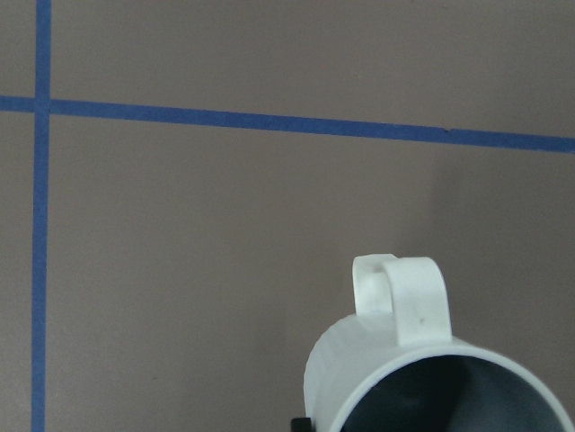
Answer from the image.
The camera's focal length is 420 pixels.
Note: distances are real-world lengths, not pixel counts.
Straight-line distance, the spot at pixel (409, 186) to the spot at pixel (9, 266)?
26.3 cm
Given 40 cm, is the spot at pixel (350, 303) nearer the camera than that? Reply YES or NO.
YES
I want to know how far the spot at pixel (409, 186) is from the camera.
27.0 cm
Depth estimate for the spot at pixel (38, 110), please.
26.4 cm
